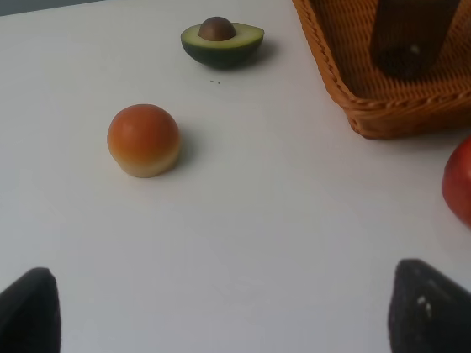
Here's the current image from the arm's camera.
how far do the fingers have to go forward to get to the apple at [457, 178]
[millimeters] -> Around 254 millimeters forward.
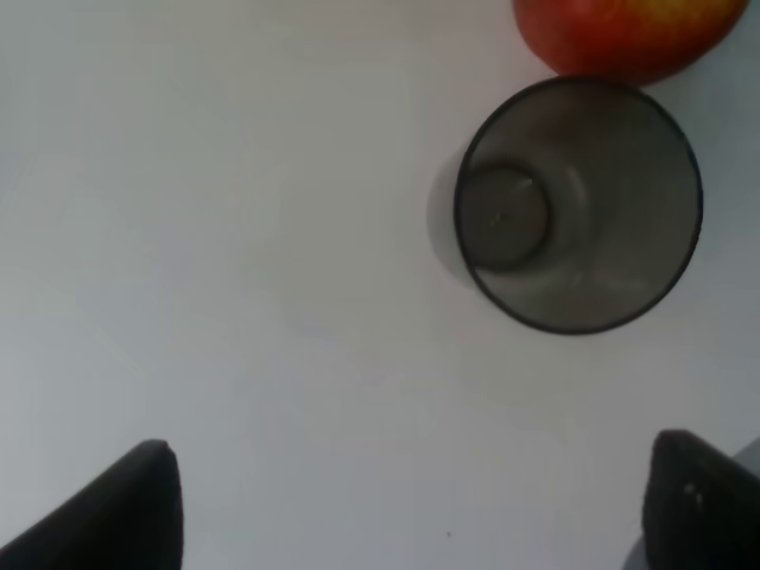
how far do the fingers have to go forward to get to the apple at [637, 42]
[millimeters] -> Around 145 millimeters forward.
